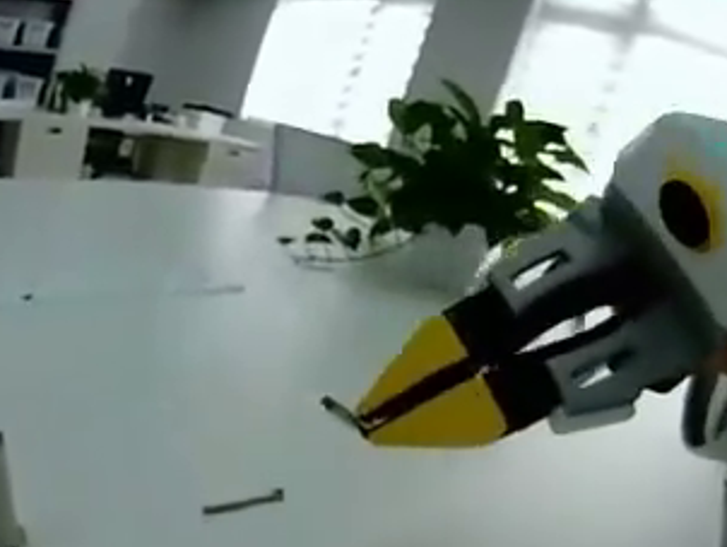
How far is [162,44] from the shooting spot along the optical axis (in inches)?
198.42

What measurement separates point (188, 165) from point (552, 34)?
2.394 m

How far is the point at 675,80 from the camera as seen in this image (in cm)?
203.7

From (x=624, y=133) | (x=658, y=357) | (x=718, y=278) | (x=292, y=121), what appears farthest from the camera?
(x=292, y=121)

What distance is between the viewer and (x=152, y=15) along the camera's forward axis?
15.775 feet

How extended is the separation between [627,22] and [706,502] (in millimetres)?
2574

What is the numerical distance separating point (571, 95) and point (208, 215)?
2.207m

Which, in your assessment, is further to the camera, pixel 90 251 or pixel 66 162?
pixel 66 162

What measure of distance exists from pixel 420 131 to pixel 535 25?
2155 mm

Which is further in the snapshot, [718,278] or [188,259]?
[188,259]

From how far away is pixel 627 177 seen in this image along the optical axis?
16.2cm

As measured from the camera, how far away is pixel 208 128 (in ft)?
12.042

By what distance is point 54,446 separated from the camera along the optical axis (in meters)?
0.243

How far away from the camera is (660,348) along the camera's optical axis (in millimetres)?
162

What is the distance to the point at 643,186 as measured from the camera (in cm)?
15.4

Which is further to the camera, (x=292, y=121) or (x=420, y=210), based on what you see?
(x=292, y=121)

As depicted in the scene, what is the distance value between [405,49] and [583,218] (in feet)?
11.018

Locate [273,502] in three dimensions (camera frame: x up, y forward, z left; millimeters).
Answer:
(-129, 264, 52)

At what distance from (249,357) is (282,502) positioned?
0.585 feet

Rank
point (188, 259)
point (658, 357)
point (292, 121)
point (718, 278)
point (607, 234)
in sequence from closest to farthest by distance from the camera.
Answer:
point (718, 278) < point (658, 357) < point (607, 234) < point (188, 259) < point (292, 121)

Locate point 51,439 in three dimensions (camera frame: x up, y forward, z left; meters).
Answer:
(-0.091, 0.248, 0.186)

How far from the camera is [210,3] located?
15.765 ft

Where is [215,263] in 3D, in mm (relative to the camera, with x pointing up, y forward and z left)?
(16, 644, 192)
